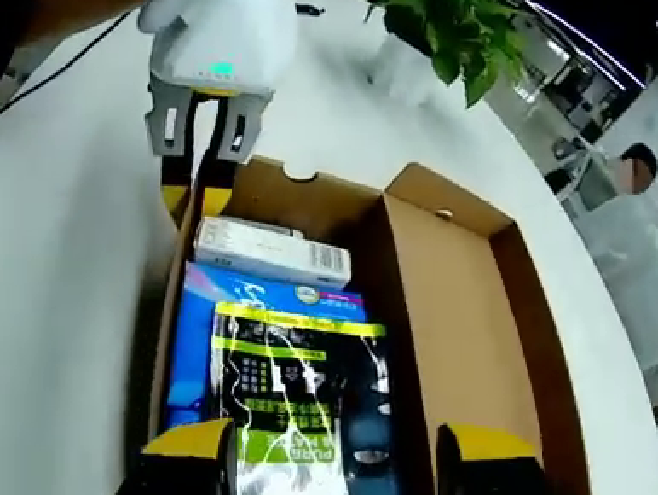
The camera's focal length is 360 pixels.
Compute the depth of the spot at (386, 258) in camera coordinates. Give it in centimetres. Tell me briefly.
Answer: Maybe 27.9 cm.
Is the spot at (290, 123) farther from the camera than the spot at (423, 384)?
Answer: Yes
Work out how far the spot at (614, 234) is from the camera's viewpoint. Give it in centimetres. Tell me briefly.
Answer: 76.5 cm, roughly.
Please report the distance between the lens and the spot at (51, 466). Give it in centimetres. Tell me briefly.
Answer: Its depth is about 15.1 cm.
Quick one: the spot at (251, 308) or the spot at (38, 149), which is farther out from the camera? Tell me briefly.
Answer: The spot at (38, 149) is more distant.
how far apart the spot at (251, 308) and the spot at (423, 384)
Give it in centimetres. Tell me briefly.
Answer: Around 12.0 cm, point to point.
